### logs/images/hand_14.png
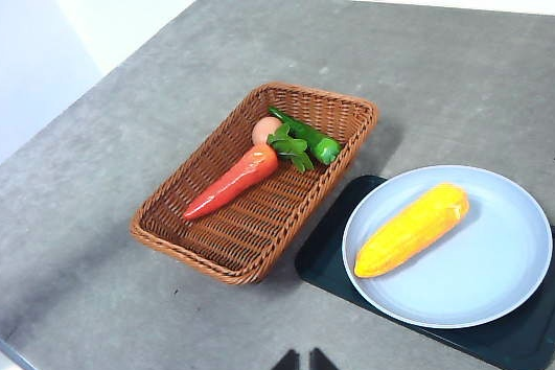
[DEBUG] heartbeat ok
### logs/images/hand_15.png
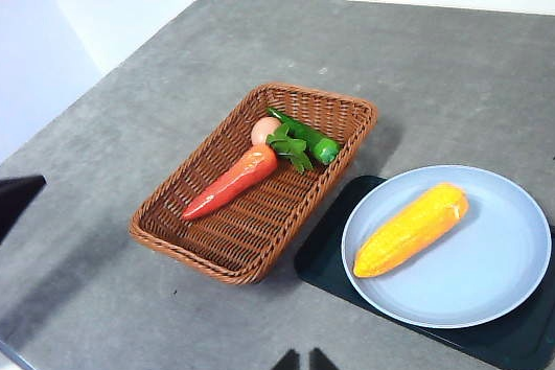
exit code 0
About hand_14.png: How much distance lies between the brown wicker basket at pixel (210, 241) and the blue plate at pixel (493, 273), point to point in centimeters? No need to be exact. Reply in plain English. Around 31 centimeters.
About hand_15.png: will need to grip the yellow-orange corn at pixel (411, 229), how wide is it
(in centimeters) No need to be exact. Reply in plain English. roughly 4 centimeters
